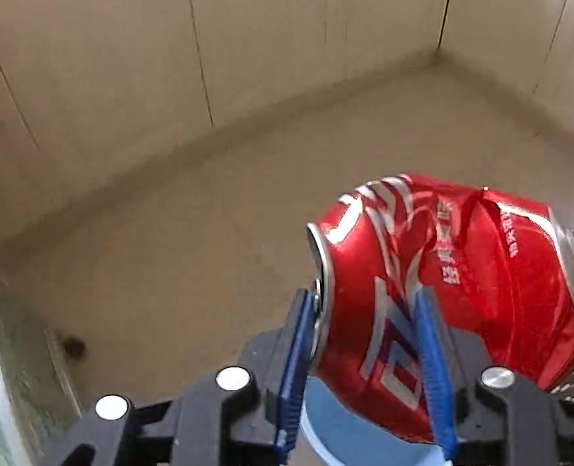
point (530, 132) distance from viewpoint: 44.1 in.
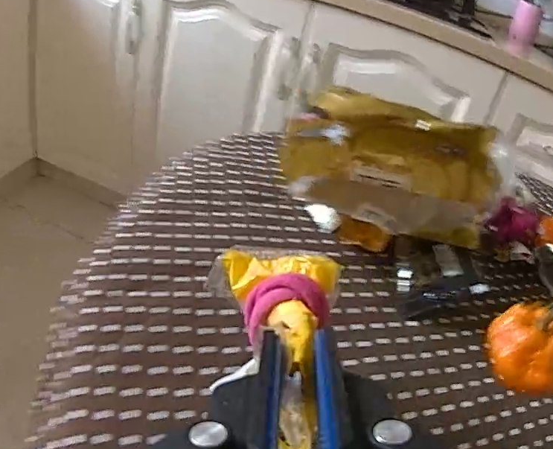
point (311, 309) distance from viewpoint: 5.9 in.
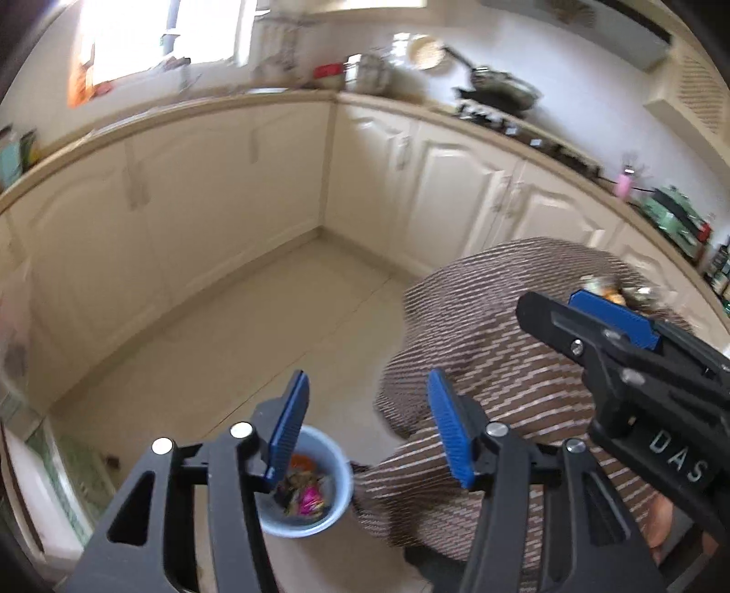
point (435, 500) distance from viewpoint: 9.7 in.
